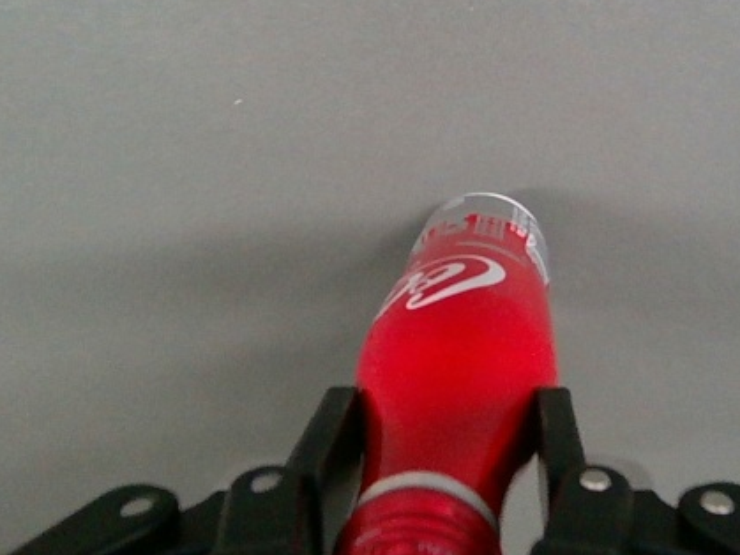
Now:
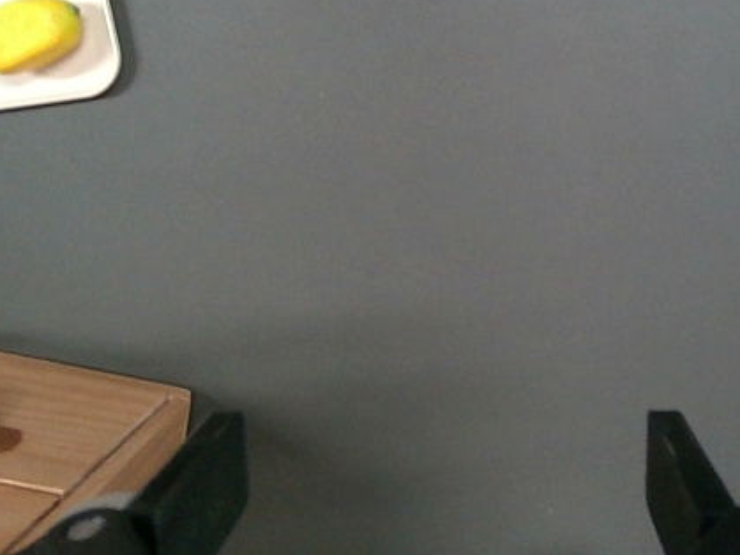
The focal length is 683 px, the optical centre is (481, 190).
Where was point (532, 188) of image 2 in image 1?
[650, 259]
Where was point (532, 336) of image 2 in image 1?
hidden
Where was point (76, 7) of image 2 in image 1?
out of view
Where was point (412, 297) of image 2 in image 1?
hidden
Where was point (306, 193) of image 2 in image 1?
[232, 271]
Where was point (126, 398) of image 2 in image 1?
out of view
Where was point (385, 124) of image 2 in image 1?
[376, 144]
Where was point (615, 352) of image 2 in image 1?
out of view
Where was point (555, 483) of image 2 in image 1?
out of view
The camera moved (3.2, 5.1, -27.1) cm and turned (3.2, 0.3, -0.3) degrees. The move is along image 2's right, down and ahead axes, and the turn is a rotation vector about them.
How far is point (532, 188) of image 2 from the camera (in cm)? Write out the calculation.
In image 1: (650, 259)
Lens distortion: small
Without the rotation = (650, 259) rotated by (-3.2, -0.3, 0.3) degrees = (647, 299)
Shift in x = 647 - 532 = 115 px
Pixels from centre = 647 - 481 = 166 px
Depth = (focal length * move right - pixels from centre * move ahead) / shift = (683 * 3.2 - 166 * (-27.1)) / 115 = (2185.6 - (-4498.6)) / 115 = 6684.2 / 115 = 58.1 cm
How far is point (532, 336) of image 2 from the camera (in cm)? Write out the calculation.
In image 1: hidden, so can't triangulate
Depth by eye ~ 60.4 cm
